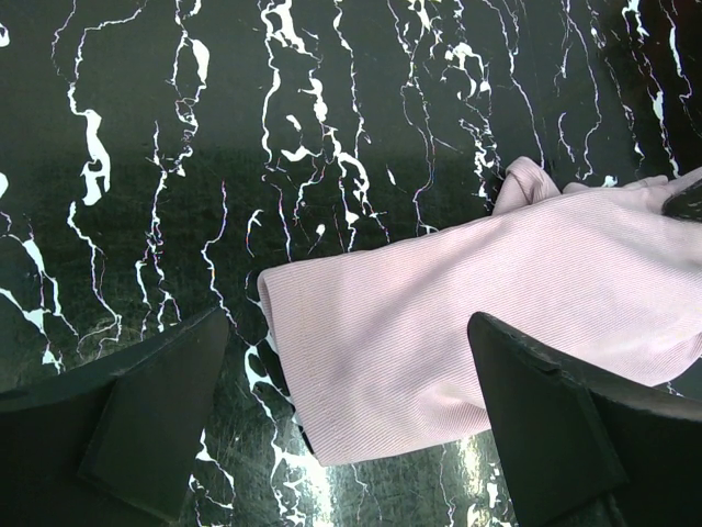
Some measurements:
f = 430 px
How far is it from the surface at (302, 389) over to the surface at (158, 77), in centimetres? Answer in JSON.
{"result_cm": 19.1}
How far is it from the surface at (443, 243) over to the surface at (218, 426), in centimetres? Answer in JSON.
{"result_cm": 16.3}
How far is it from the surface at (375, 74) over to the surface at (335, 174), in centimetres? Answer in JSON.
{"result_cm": 7.8}
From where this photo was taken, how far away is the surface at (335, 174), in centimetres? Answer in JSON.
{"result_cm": 26.2}
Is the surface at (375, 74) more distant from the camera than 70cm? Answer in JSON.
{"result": false}
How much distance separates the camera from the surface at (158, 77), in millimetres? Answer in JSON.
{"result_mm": 239}
